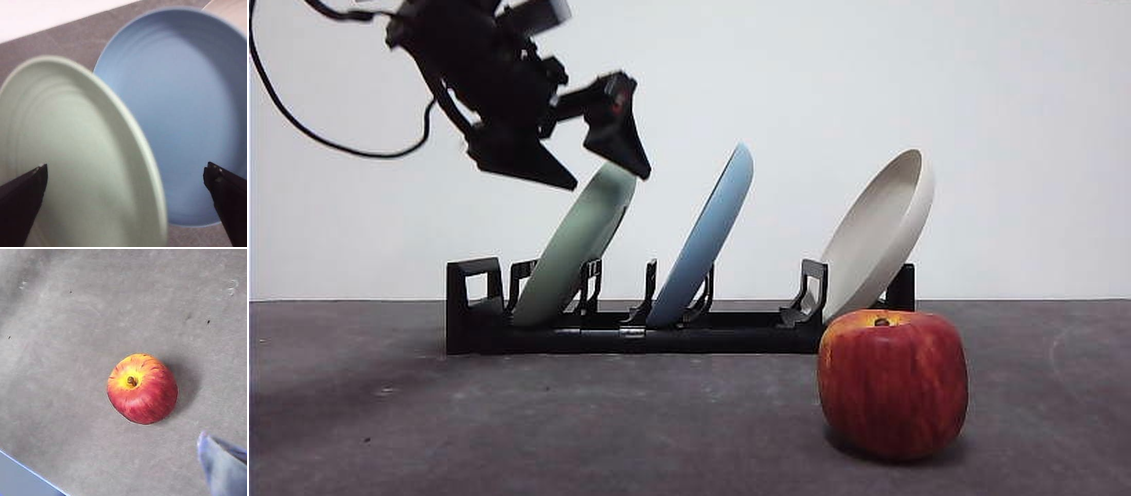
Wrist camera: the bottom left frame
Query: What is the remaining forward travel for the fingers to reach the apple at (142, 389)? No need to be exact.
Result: 18 centimetres
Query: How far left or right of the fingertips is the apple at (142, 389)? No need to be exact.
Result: right 5 centimetres
